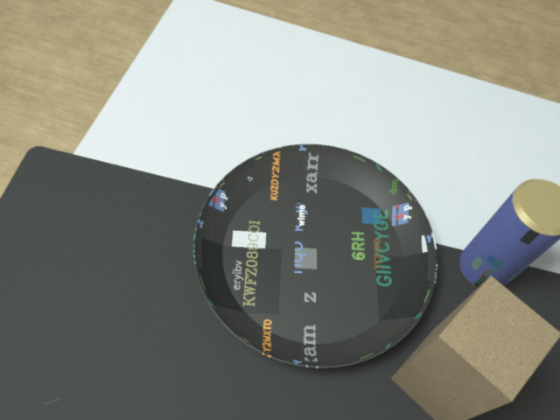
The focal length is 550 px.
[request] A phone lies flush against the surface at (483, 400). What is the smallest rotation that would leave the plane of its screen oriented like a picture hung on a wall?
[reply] ~0°.
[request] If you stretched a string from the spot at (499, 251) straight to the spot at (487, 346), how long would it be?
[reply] ~13.2 centimeters.
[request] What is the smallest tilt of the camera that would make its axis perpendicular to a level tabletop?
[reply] ~29°.
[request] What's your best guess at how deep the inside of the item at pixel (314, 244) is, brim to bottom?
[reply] ~2.3 centimeters.
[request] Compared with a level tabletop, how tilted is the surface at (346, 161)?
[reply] ~43°.
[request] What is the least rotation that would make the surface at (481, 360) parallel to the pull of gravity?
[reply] ~90°.
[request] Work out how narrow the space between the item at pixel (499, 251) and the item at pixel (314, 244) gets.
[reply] ~3.2 centimeters.
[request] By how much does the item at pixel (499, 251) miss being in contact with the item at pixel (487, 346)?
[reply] ~6.4 centimeters.
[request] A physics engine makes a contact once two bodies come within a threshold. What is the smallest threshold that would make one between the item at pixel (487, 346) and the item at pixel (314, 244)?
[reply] ~1.5 centimeters.
